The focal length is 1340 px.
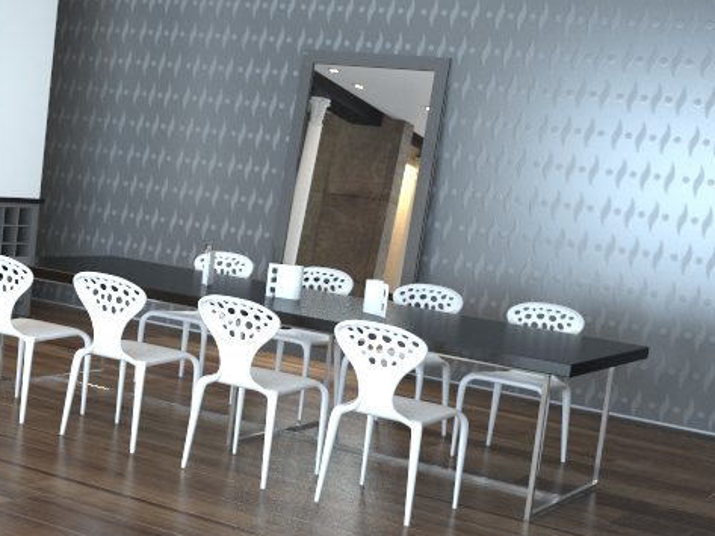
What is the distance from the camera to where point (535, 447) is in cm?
598

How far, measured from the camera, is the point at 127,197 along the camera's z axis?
11009 millimetres

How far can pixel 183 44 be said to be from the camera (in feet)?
35.2

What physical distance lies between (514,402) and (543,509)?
120 inches

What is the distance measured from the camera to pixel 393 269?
9739 millimetres

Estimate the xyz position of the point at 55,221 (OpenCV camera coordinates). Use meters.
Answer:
(-2.60, -0.41, 11.37)

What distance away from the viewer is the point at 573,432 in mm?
8329

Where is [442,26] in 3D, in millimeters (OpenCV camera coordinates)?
(592, -1719, 9714)

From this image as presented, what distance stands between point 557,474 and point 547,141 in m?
3.05

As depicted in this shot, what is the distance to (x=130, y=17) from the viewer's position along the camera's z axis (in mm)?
10972

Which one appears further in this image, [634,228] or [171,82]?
[171,82]

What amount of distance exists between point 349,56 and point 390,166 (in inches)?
35.6

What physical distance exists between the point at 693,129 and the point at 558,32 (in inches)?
44.7

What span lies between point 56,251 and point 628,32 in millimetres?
5098

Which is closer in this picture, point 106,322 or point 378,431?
point 106,322

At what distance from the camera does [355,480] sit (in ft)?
20.7

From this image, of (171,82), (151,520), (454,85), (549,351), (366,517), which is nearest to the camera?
(151,520)

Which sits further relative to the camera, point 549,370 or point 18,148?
point 18,148

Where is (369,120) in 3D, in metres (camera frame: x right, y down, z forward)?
(0.08, -1.08, 9.92)

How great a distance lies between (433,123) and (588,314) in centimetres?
174

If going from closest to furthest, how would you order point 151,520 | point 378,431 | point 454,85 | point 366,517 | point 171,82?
point 151,520
point 366,517
point 378,431
point 454,85
point 171,82

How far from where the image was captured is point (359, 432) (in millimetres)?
7464

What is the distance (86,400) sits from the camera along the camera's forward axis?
7362mm
